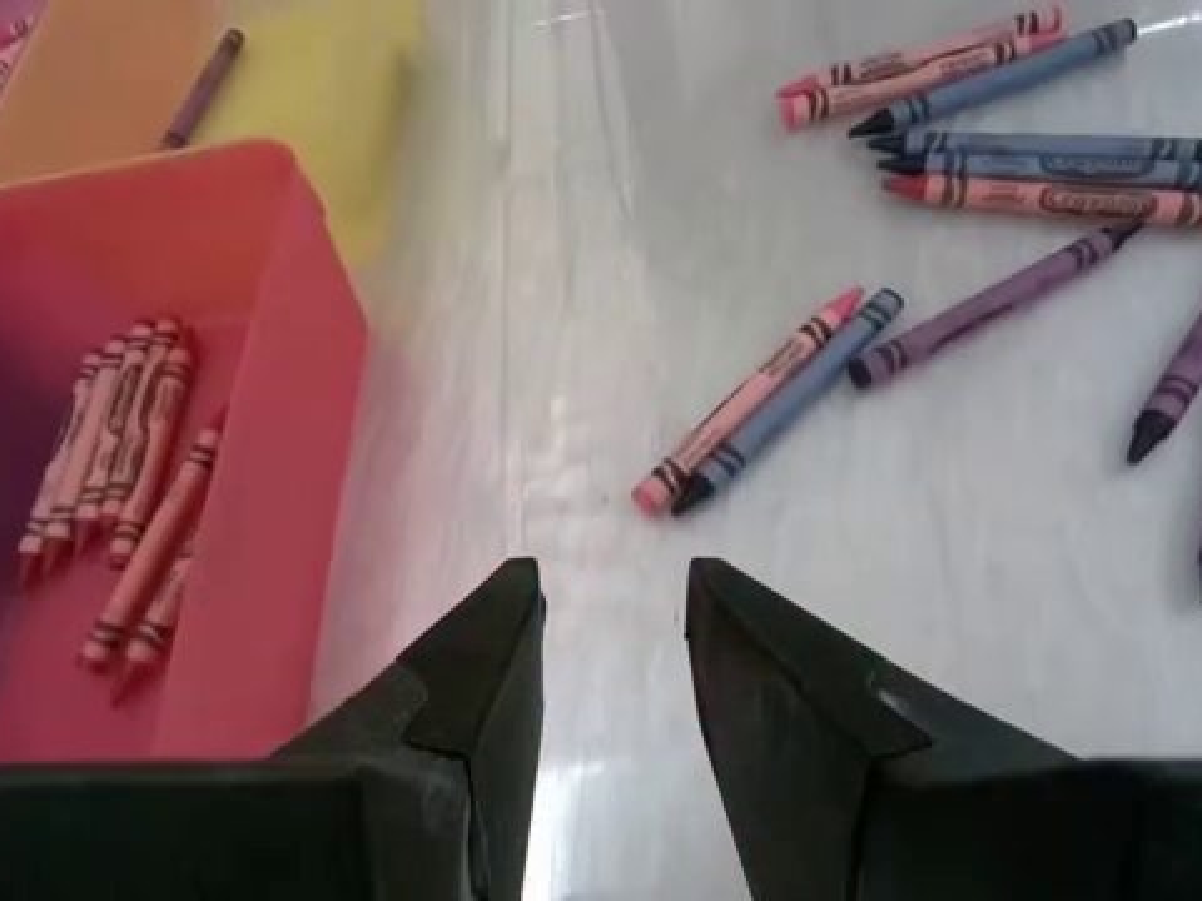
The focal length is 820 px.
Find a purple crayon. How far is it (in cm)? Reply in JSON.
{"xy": [1017, 291], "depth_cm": 22.7}
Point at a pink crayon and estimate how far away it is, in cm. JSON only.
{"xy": [657, 489], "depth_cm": 22.1}
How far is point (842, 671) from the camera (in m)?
0.07
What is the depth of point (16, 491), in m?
0.27
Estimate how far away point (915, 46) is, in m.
0.29
